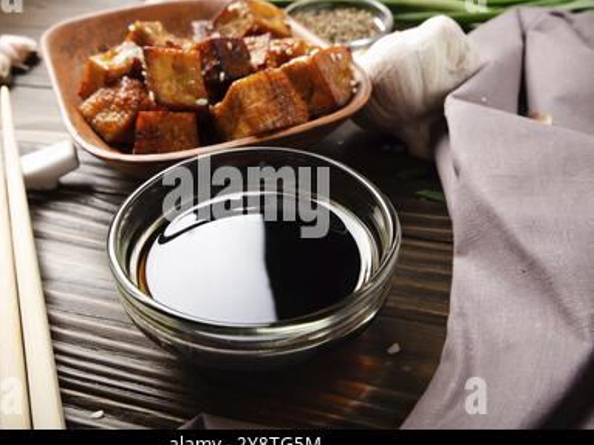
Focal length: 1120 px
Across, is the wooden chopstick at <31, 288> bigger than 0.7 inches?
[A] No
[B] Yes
[A]
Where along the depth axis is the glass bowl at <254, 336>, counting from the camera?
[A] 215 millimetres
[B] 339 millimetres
[B]
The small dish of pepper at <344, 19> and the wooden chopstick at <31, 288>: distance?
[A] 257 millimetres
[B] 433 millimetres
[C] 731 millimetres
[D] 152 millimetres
[A]
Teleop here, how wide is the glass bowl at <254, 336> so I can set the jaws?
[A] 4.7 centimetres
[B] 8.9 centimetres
[B]
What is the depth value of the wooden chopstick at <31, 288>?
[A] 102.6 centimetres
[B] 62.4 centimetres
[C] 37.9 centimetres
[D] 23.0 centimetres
[C]
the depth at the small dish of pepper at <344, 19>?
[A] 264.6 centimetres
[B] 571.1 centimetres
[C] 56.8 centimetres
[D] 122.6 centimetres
[C]
